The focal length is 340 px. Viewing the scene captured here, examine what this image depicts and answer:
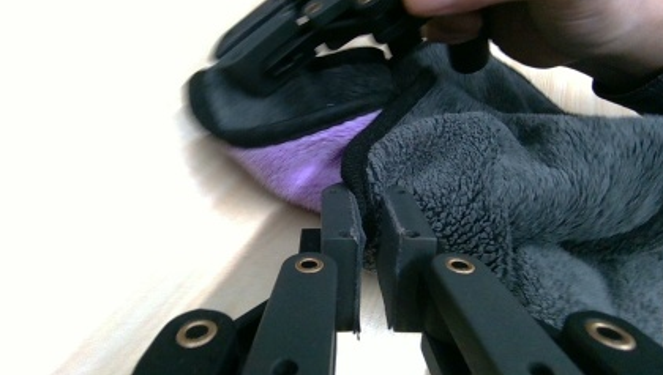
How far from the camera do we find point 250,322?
6.3cm

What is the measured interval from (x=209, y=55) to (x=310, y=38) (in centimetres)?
8.8

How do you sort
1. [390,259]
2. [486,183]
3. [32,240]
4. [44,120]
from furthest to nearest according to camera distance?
[44,120] > [32,240] > [486,183] > [390,259]

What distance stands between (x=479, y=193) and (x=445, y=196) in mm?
10

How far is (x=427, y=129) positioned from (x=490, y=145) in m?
0.022

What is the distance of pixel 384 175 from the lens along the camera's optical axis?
104 millimetres

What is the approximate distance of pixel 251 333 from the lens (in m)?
0.062

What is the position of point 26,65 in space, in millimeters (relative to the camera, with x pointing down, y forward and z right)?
(-59, 165, -147)

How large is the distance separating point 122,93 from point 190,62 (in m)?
0.042

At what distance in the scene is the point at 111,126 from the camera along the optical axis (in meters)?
0.158

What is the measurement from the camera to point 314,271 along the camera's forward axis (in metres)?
0.068

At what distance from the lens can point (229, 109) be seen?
0.144m

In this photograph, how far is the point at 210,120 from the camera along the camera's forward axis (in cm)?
14.2

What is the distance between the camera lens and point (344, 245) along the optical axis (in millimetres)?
78

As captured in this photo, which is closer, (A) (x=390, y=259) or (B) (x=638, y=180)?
(A) (x=390, y=259)

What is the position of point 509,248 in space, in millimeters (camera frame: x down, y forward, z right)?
(18, 99, 52)

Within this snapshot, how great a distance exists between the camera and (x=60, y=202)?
13.4 centimetres

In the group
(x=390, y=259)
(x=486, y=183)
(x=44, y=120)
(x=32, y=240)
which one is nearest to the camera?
(x=390, y=259)

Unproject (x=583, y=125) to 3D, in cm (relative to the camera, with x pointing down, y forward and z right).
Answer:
(-2.3, 12.5, 9.3)

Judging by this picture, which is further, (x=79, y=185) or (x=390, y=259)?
(x=79, y=185)

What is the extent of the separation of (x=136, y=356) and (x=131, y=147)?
90mm

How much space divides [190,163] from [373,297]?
10.1 centimetres

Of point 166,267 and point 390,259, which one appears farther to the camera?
point 166,267
